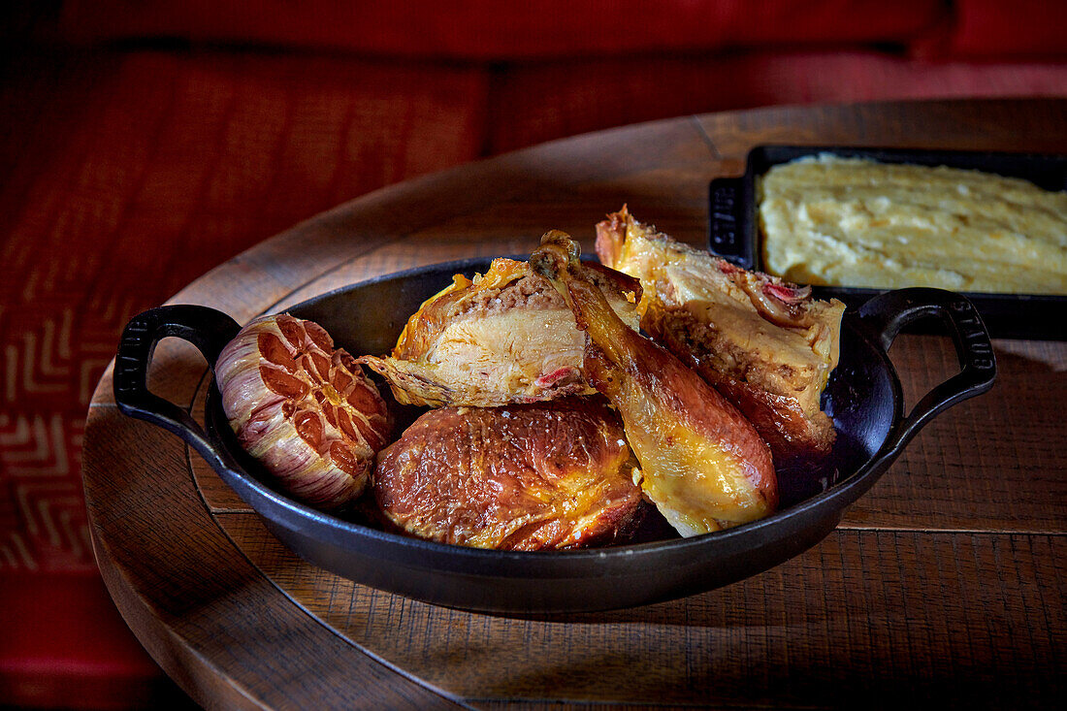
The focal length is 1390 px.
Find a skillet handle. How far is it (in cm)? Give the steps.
Position in the image: (961, 335)
Endpoints: (915, 287), (951, 404)
Apparent size = √((951 − 915)² + (404 − 287)²) = 122 px
True size ≈ 4.3 cm
Depth = focal length × true size / apparent size = 1390 × 4.3 / 122 = 49.0 cm
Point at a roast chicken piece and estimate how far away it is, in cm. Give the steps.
Position in the image: (664, 412)
Endpoints: (541, 243), (746, 521)
Apparent size = √((746 − 541)² + (521 − 243)²) = 345 px
True size ≈ 11.2 cm
Depth = focal length × true size / apparent size = 1390 × 11.2 / 345 = 45.1 cm
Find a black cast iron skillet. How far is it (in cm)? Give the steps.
Position in the image: (595, 568)
Endpoints: (120, 407), (991, 382)
Apparent size = √((991 − 120)² + (407 − 382)²) = 871 px
True size ≈ 28.2 cm
Depth = focal length × true size / apparent size = 1390 × 28.2 / 871 = 45.0 cm
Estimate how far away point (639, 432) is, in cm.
45.2
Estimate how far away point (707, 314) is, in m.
0.484
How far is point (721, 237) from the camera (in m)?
0.629
